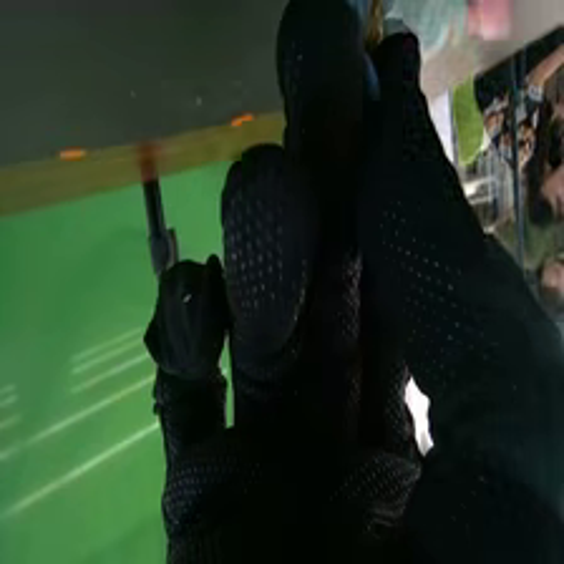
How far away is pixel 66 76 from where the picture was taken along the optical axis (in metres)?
0.157

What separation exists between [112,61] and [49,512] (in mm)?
1211

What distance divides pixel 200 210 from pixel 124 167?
0.893m

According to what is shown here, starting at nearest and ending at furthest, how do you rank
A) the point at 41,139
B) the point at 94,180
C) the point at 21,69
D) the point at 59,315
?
the point at 21,69 → the point at 41,139 → the point at 94,180 → the point at 59,315

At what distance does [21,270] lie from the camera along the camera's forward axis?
0.927m

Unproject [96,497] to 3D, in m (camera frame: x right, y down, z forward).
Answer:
(-0.694, 0.453, 1.042)

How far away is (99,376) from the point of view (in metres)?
1.037

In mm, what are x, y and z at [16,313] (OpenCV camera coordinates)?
(-877, 62, 922)

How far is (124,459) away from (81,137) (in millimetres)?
1079

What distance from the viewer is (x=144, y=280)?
1.093 m

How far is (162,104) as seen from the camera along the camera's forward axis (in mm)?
217

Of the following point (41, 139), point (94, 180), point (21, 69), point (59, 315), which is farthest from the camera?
point (59, 315)

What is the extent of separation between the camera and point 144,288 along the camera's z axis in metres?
1.093

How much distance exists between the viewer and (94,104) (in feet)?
0.616

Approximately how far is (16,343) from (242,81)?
111.1 centimetres

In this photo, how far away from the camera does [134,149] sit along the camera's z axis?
0.873ft

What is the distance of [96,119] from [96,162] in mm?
71

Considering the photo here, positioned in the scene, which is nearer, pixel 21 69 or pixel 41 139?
pixel 21 69

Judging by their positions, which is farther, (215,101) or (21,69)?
(215,101)

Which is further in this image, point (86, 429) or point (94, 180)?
point (86, 429)

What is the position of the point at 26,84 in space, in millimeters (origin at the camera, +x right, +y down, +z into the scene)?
(-138, -59, 151)

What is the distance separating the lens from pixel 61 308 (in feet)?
3.217

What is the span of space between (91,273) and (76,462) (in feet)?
1.268
